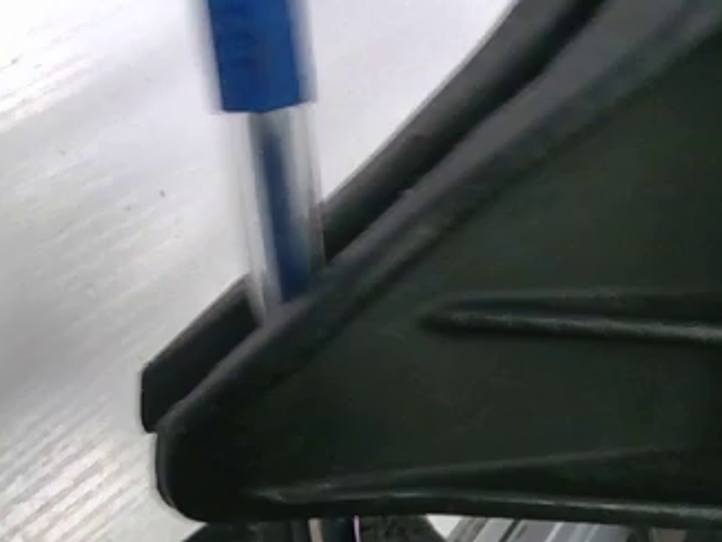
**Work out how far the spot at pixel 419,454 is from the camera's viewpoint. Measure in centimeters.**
10.0 cm

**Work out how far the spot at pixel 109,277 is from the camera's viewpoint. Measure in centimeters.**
23.8 cm

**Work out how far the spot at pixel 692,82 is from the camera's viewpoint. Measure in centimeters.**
9.6 cm

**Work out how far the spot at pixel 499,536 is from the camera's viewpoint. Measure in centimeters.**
32.7 cm

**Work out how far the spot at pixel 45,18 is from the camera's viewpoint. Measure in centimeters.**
24.0 cm

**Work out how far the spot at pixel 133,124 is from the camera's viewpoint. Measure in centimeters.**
25.2 cm

